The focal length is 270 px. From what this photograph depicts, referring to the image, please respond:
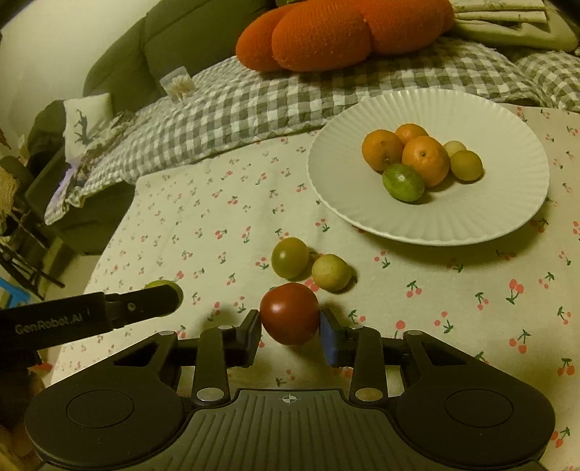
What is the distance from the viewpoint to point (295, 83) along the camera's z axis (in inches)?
12.73

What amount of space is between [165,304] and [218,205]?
0.172 metres

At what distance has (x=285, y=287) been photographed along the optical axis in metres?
0.142

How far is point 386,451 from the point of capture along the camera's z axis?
0.039m

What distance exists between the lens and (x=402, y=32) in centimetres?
22.2

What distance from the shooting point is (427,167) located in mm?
184

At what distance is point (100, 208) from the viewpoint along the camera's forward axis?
2.125 feet

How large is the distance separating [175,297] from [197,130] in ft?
1.050

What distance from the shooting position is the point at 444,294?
0.156m

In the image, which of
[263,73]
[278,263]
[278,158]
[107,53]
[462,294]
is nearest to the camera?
[462,294]

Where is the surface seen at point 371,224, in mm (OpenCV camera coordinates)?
(51, -16, 165)

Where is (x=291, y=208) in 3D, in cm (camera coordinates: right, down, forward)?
(0.1, -4.0, 25.8)

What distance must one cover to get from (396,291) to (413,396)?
0.127m

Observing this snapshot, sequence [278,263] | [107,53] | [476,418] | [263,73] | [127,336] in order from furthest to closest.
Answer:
[107,53] → [263,73] → [127,336] → [278,263] → [476,418]

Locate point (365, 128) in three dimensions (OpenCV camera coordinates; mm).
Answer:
(76, -125, 250)

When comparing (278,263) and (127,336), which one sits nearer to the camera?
(278,263)

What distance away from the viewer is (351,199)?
195mm

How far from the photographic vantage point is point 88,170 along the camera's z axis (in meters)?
0.674

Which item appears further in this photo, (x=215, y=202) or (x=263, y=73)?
(x=263, y=73)

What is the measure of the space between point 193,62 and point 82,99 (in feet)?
2.205

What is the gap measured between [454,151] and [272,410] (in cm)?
23.3

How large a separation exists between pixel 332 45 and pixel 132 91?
3.387 feet
